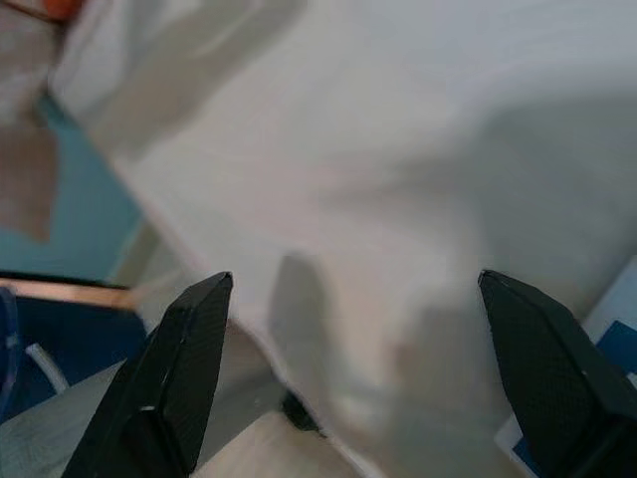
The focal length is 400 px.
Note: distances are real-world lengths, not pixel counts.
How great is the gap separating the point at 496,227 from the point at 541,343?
0.035m

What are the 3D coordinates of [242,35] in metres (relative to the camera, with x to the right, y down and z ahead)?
(-0.033, -0.087, 0.177)

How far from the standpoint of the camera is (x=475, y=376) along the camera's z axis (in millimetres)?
103

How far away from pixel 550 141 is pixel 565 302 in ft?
0.126

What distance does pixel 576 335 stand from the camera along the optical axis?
0.074m

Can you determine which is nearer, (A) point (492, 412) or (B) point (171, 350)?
(B) point (171, 350)

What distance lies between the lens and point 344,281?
127 millimetres

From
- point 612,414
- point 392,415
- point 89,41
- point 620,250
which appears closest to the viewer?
point 612,414

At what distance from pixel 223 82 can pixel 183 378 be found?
0.476ft

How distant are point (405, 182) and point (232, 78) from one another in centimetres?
10.1

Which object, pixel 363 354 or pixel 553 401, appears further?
pixel 363 354

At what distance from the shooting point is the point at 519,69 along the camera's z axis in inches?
4.13

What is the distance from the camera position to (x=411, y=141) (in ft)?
0.395

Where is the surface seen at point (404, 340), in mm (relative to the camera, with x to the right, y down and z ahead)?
(24, 30, 114)

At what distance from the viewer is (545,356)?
77 millimetres

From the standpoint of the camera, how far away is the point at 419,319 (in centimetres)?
11.3

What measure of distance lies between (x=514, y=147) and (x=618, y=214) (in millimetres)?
28

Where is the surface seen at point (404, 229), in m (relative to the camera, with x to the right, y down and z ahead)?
(0.025, -0.001, 0.120)

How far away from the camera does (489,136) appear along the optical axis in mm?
107

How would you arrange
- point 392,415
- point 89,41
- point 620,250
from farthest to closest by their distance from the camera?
point 89,41, point 392,415, point 620,250

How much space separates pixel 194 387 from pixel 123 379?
1.4 centimetres

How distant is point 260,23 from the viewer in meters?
0.172
